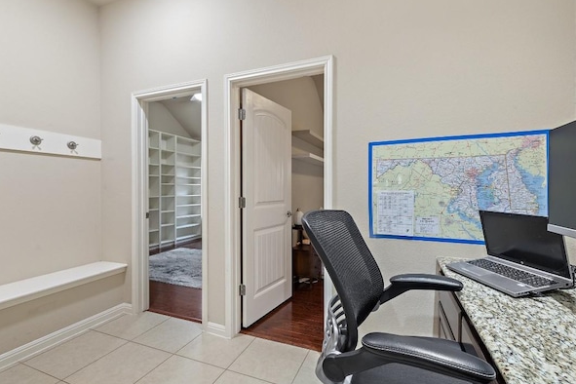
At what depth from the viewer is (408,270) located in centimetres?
171

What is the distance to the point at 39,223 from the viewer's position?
237 cm

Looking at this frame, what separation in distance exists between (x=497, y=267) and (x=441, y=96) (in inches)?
41.1

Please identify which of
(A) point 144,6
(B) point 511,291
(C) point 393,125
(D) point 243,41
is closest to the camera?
(B) point 511,291

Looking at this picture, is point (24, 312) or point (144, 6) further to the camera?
point (144, 6)

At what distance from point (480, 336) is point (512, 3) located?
6.00 feet

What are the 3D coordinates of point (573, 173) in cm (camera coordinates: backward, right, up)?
(-93, 105, 7)

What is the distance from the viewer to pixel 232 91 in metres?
2.20

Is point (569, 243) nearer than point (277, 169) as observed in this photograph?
Yes

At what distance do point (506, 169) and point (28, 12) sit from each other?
3.83 m

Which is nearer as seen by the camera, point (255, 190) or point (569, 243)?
point (569, 243)

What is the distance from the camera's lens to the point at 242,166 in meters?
2.30

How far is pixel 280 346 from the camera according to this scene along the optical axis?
2.06m

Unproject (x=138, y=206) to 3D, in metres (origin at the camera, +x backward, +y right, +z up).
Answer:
(-2.63, -1.46, -0.14)

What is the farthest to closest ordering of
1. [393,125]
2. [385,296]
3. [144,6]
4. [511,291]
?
[144,6] > [393,125] > [385,296] > [511,291]

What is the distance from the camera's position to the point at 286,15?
6.59ft

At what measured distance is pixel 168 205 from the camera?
5.71 metres

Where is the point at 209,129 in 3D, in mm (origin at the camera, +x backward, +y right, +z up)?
(-2281, -673, 538)

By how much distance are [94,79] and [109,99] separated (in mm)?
260

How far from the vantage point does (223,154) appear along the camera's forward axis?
222 cm

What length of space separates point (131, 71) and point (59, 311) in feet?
7.31

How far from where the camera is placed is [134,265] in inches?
103

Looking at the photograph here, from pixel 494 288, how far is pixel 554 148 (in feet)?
2.08
